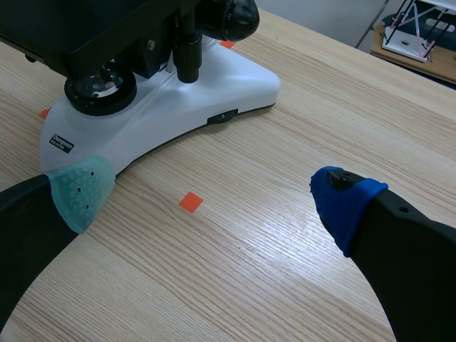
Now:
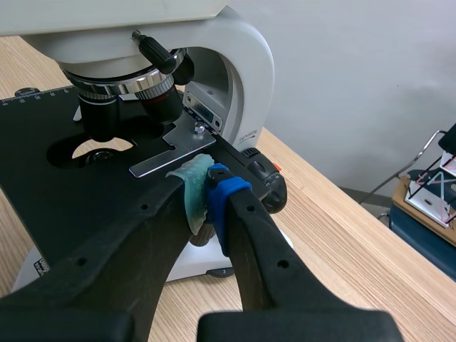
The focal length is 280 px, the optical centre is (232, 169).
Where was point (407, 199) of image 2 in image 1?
[384, 45]
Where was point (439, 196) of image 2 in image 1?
[414, 33]
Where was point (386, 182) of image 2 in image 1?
[363, 39]
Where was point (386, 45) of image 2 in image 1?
out of view
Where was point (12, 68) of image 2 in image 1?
out of view
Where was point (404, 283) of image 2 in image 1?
[387, 93]
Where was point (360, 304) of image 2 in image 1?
[351, 117]
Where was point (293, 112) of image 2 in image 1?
out of view
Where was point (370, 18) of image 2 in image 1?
out of view
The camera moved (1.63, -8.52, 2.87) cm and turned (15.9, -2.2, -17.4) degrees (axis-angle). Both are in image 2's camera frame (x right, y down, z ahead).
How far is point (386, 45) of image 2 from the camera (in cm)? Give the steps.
Same point in image 1: out of view, so can't triangulate
Depth by eye ≈ 100.0 cm
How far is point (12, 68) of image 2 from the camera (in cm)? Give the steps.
Same point in image 1: out of view, so can't triangulate
Depth by eye ≈ 49.6 cm
